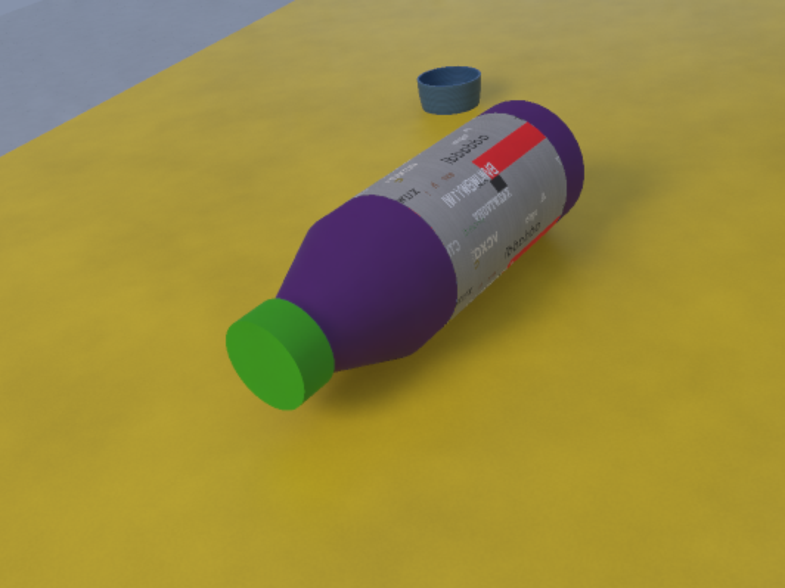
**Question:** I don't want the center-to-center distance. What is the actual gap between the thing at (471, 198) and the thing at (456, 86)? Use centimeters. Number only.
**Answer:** 12.1

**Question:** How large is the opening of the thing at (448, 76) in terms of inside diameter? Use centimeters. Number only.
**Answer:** 3.4

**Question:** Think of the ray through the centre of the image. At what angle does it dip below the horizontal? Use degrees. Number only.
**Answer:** 32

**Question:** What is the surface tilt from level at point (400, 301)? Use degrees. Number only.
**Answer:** 75

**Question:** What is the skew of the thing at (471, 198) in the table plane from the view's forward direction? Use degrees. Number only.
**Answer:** 40

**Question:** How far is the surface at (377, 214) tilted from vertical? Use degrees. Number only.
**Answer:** 78

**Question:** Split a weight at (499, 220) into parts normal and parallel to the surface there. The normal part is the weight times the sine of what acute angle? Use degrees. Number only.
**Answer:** 20

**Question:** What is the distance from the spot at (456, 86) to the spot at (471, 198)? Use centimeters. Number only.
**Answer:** 20.4

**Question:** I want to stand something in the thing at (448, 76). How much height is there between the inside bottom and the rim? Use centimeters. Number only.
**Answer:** 1.3

